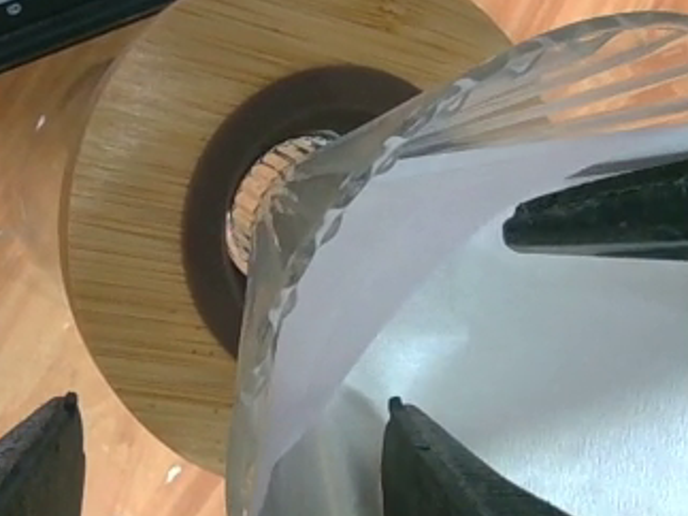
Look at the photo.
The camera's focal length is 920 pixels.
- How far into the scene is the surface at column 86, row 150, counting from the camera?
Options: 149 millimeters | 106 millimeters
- 149 millimeters
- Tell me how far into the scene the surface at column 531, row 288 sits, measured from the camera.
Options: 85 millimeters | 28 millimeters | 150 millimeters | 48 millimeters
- 150 millimeters
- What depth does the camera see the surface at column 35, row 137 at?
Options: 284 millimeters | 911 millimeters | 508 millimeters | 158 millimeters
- 284 millimeters
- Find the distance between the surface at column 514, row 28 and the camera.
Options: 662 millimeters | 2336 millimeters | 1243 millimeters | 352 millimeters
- 352 millimeters
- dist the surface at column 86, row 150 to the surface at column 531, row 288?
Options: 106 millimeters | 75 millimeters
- 75 millimeters
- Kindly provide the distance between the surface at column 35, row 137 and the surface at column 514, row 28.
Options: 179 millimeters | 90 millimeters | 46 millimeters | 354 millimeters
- 179 millimeters
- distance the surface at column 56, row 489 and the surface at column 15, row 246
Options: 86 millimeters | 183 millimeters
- 183 millimeters
